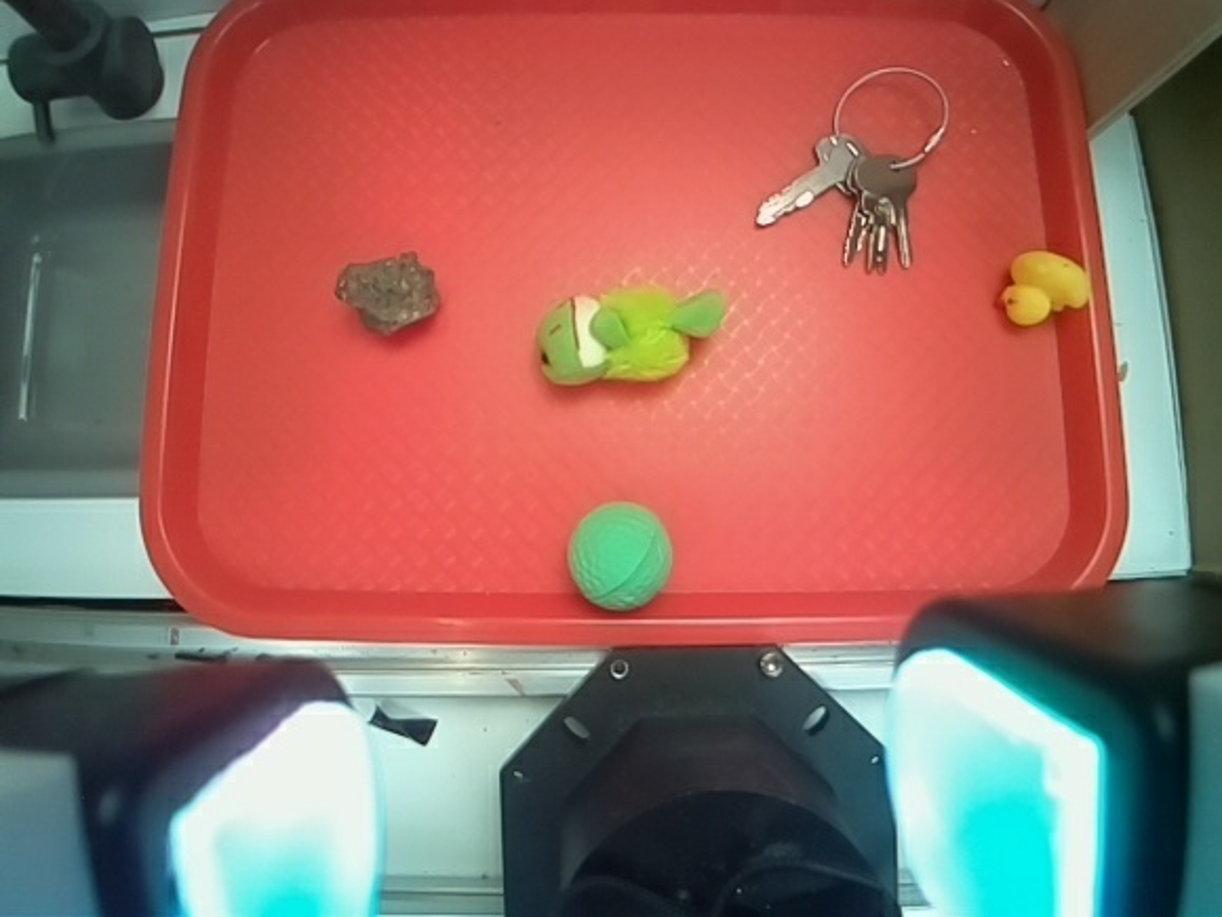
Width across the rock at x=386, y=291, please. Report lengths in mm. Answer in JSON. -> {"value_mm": 37}
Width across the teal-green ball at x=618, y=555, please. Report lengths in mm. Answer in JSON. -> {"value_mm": 39}
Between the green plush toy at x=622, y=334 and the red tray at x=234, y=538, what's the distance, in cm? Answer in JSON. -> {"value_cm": 18.0}
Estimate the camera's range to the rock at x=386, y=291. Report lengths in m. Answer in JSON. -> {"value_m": 0.273}
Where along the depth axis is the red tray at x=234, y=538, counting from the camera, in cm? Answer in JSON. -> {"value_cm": 28.0}
